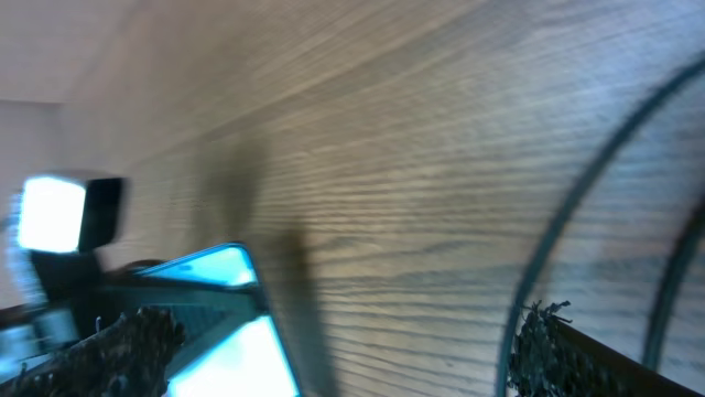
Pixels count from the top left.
State the lateral offset of the phone at 243,368 with respect to the gripper tips.
Left 6.5 centimetres
Estimate how far from the lens the phone at 243,368 is.
21.6 centimetres
